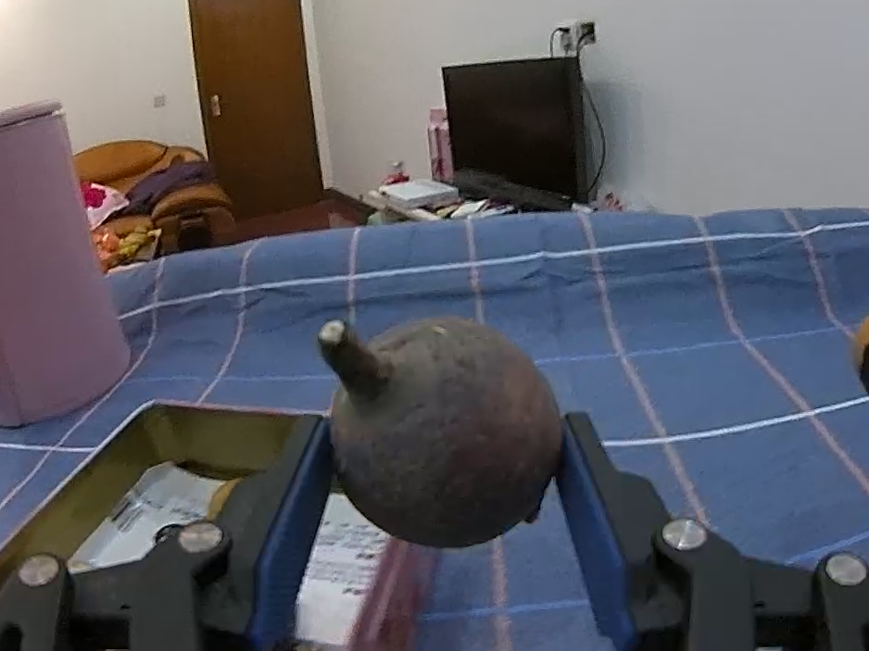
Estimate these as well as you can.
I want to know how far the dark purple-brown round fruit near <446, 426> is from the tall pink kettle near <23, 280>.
approximately 35.1 centimeters
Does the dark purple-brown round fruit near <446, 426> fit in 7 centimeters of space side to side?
yes
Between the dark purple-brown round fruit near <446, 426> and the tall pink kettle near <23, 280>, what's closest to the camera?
the dark purple-brown round fruit
